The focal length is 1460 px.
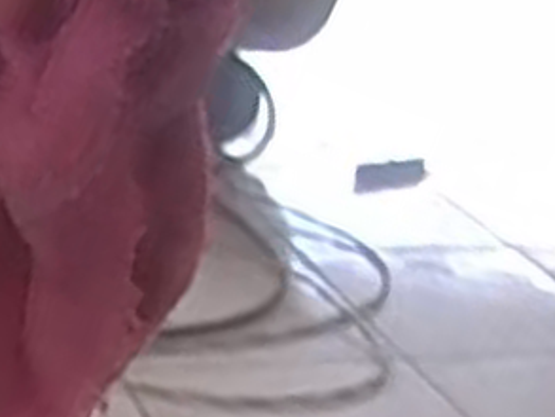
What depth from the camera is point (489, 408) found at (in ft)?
4.82

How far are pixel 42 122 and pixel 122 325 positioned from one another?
69 millimetres

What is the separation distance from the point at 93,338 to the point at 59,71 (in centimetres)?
8.2

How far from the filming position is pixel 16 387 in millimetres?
412

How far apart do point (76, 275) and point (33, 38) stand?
2.50 inches

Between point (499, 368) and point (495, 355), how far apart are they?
1.33 inches

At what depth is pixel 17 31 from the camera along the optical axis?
14.87 inches

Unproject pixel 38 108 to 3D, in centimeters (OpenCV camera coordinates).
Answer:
(-5.9, -2.4, 35.6)

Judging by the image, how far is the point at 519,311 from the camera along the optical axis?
1689 mm

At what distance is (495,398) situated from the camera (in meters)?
1.49

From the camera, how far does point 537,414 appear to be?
1.48 m

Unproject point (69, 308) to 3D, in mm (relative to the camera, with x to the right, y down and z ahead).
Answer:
(-56, 27, 393)

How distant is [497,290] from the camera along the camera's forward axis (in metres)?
1.73

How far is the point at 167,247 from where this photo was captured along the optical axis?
398 millimetres

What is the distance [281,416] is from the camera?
1.35 metres

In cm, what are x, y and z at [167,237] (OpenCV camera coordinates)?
(-3.0, 0.8, 39.7)
